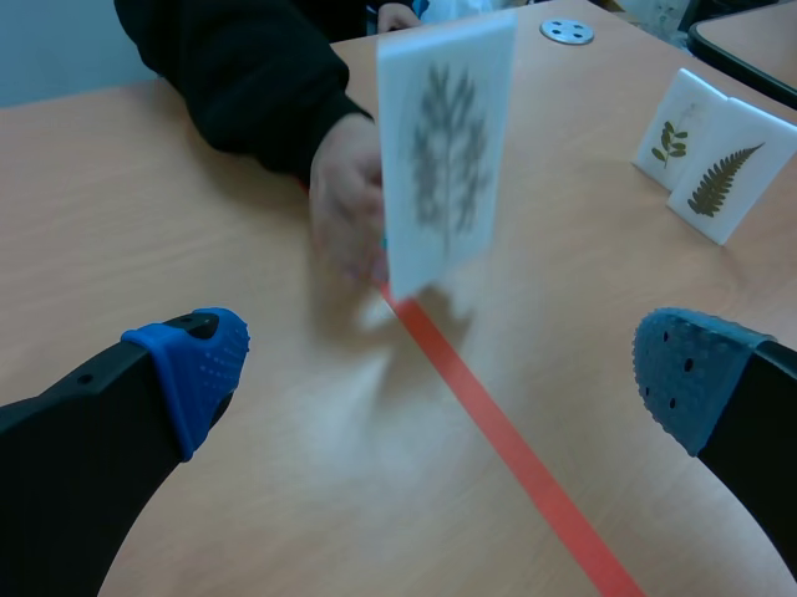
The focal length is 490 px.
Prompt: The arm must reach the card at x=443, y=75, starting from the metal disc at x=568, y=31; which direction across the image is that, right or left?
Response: Left.

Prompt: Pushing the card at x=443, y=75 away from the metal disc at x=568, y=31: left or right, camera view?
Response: Left.

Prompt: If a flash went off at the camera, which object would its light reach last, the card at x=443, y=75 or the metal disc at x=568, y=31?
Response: The metal disc.

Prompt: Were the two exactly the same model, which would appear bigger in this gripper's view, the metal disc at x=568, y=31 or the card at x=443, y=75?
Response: The card.

